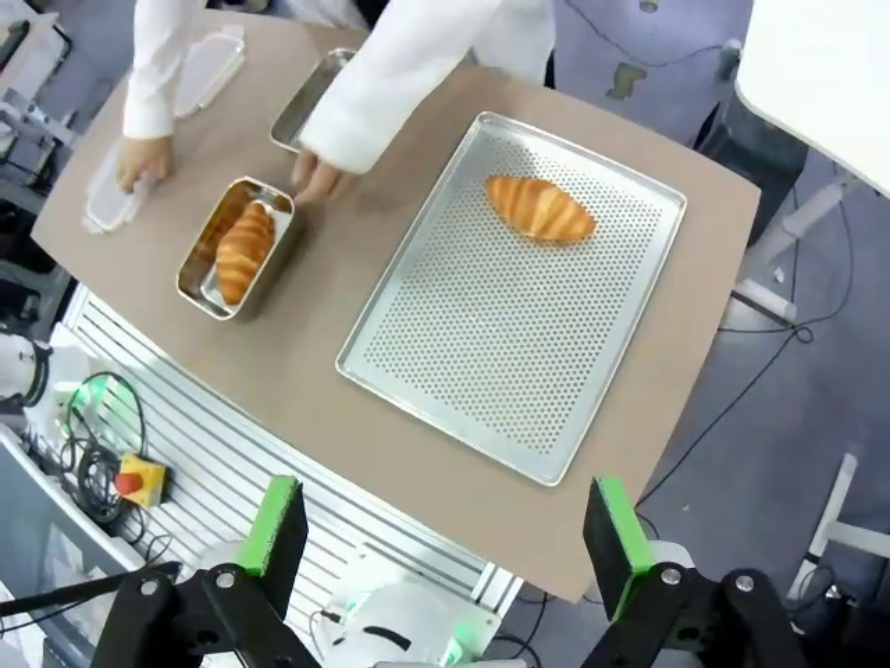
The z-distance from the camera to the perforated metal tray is 60.6 cm.
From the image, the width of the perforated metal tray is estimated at 30.6 cm.
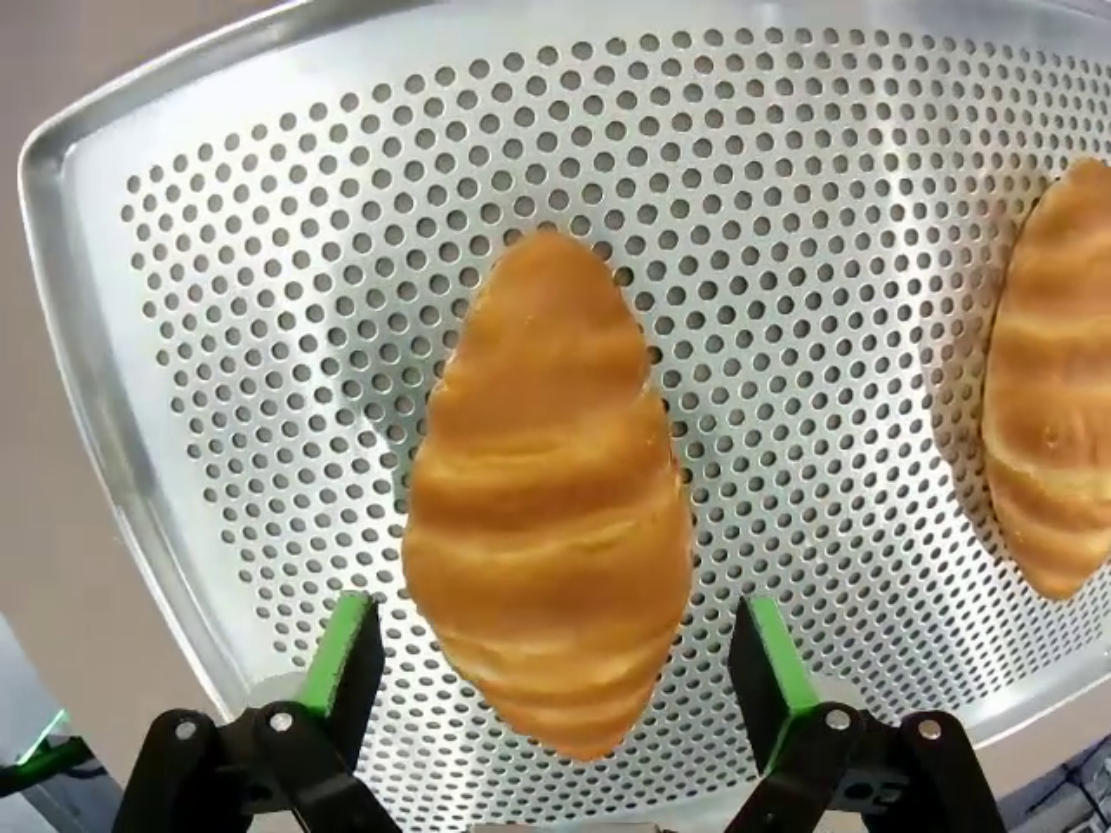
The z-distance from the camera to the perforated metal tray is 13.9 cm.
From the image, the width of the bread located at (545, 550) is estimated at 6.2 cm.
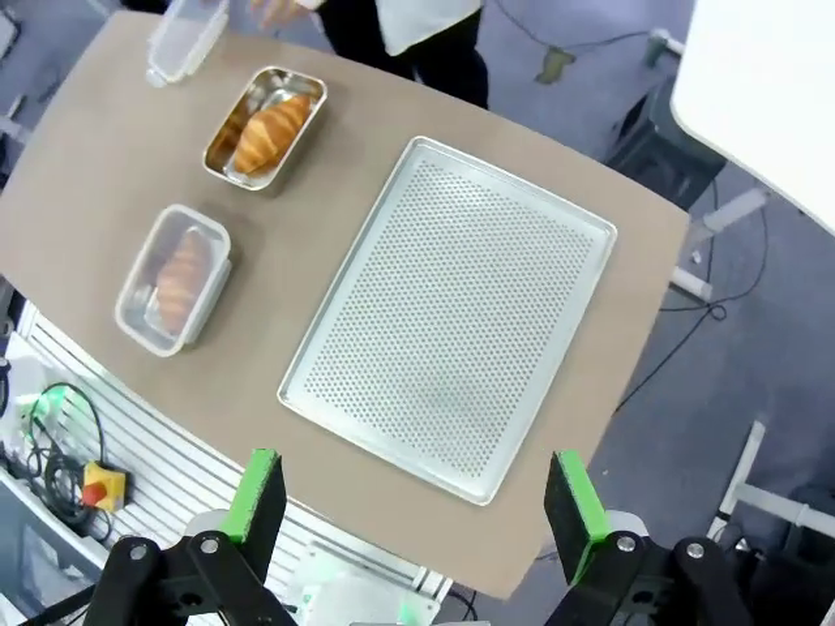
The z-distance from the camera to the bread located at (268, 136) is 60.3 cm.
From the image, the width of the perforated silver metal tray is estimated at 30.7 cm.
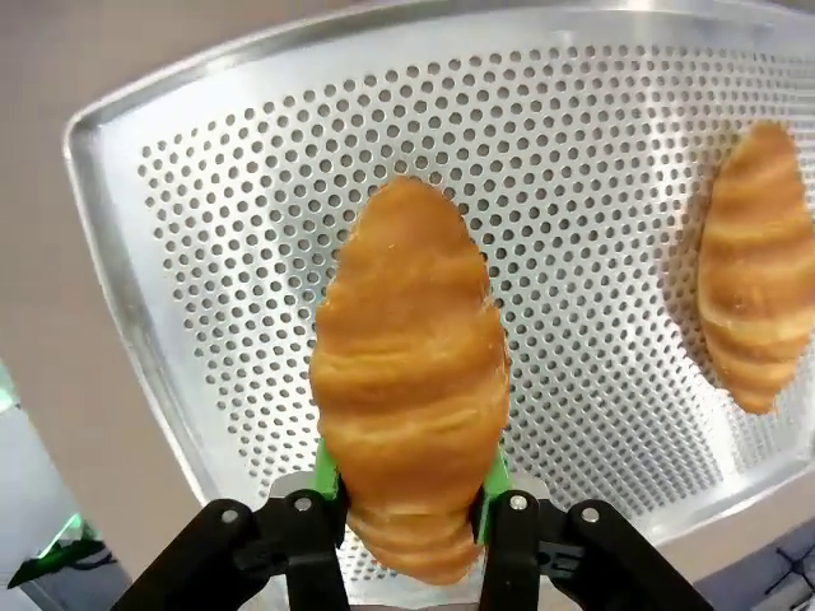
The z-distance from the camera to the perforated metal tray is 16.7 cm.
